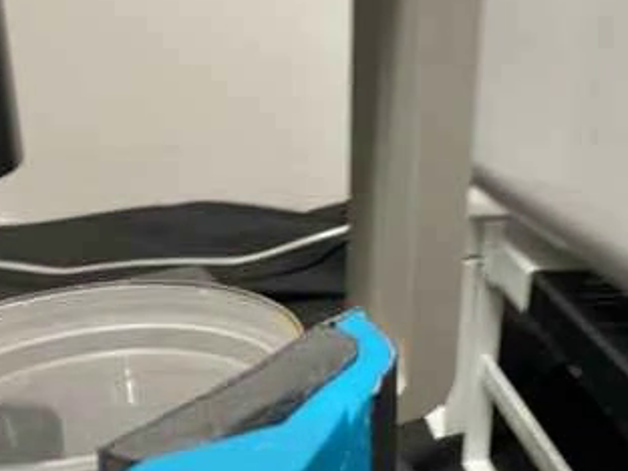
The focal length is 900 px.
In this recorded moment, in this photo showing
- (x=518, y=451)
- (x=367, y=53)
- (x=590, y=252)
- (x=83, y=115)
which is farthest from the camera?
(x=83, y=115)

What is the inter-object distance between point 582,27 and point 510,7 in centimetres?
6.8

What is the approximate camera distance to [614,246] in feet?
1.164

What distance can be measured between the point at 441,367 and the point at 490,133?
193 millimetres

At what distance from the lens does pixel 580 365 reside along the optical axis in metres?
0.377

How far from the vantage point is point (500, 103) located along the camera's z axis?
1.465ft

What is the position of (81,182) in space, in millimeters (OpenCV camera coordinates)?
(-243, -56, 963)

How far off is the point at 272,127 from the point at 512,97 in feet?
1.865

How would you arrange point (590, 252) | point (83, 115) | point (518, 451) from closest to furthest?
point (590, 252) < point (518, 451) < point (83, 115)

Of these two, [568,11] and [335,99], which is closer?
[568,11]

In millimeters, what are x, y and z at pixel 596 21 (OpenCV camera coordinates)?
(111, -84, 356)

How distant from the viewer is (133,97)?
94.3cm

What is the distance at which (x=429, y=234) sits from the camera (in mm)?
277

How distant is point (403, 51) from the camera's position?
25.9 cm

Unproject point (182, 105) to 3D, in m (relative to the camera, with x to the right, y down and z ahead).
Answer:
(-0.137, -0.135, 0.954)

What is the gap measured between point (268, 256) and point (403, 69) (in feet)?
2.000

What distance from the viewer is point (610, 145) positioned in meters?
0.351

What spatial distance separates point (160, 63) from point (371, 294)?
2.235 ft

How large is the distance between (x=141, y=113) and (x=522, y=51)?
59.8 cm

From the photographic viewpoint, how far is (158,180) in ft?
3.207

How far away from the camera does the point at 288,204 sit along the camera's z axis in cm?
101.6

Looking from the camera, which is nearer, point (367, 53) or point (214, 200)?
point (367, 53)

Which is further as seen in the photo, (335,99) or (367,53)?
(335,99)
